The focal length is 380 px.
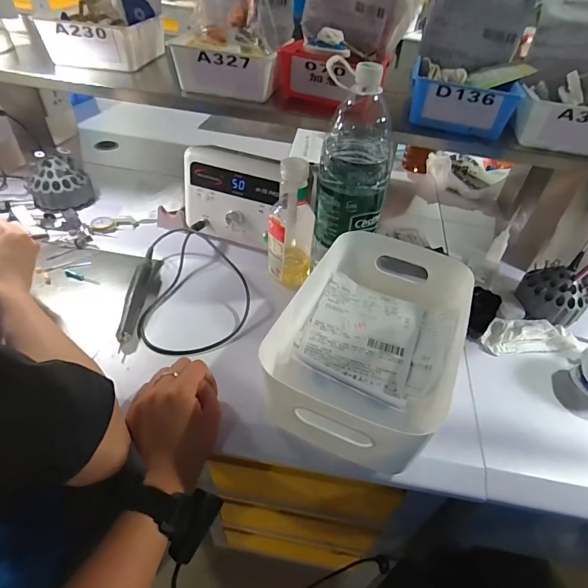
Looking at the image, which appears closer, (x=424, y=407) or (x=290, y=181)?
(x=424, y=407)

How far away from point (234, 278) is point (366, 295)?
22.0cm

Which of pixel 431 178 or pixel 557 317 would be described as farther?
pixel 431 178

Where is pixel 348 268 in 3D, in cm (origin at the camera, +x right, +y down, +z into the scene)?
(8.7, -3.9, 59.1)

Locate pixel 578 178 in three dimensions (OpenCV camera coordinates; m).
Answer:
(0.483, -0.195, 0.620)

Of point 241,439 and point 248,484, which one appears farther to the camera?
point 248,484

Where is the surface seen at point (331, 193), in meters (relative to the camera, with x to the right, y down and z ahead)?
(0.054, -0.142, 0.539)

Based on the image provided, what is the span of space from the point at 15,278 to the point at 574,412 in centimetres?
74.6

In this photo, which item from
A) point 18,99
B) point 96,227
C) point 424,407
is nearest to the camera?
point 424,407

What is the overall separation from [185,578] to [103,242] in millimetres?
819

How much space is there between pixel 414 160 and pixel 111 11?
2.338 feet

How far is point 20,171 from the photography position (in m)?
0.84

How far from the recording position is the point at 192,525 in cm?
41.5

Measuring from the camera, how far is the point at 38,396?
37.8cm

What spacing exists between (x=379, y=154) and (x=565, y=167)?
1.192 ft

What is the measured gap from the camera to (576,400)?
48.8 cm

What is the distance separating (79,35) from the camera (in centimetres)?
61.4

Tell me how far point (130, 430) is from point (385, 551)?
19.52 inches

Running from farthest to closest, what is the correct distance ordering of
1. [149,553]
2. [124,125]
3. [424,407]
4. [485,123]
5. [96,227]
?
[124,125]
[96,227]
[485,123]
[424,407]
[149,553]

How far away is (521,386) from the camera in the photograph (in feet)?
1.64

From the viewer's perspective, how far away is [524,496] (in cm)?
41.6

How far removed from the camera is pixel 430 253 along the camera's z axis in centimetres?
54.1

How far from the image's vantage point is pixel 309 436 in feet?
1.36
